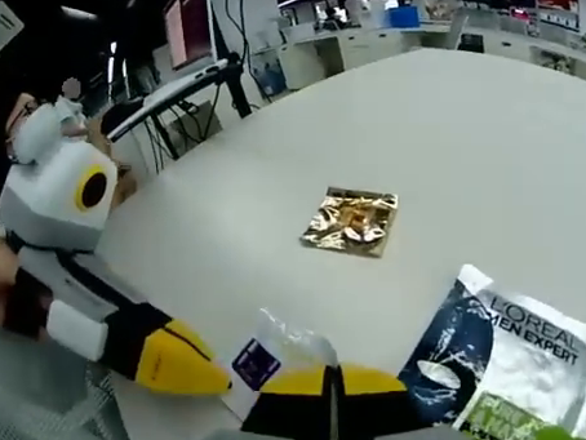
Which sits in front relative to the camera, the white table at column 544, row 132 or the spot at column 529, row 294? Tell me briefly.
The spot at column 529, row 294, by the look of it.
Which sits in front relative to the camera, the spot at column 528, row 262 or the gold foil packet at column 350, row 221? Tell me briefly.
The spot at column 528, row 262, by the look of it.
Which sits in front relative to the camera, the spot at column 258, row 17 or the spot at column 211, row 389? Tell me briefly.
The spot at column 211, row 389, by the look of it.
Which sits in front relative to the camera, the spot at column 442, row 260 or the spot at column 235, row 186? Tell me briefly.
The spot at column 442, row 260, by the look of it.
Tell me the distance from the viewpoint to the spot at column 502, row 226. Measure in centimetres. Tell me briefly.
Roughly 15.1 centimetres.
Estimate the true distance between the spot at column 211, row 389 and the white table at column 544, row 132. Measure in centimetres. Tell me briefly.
approx 42.5 centimetres
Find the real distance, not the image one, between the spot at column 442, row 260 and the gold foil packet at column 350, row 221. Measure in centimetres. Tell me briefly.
That's roughly 7.7 centimetres.
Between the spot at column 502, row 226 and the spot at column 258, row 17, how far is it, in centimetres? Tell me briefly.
Straight line: 430.5 centimetres.
